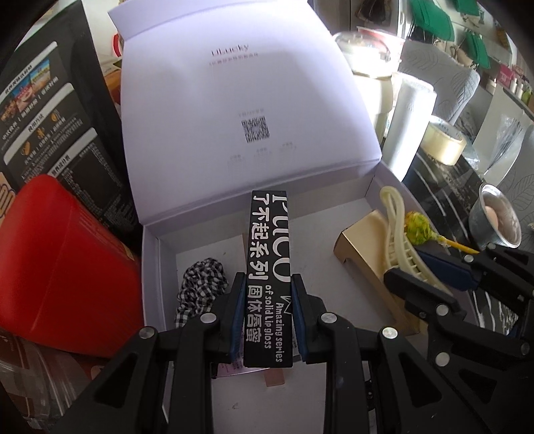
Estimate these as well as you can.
What would you say the width of the long black lip gloss box at (269, 254) is, in millimeters? Just the number.
Answer:
25
i need the depth for the clip
Give it in millimeters. Just the number.
Answer:
116
Is it the open white gift box at (154, 267) or the long black lip gloss box at (269, 254) that's farther from the camera?
Answer:
open white gift box
For this image, determine the depth of the checkered scrunchie. Give it in millimeters. Just the number.
Answer:
132
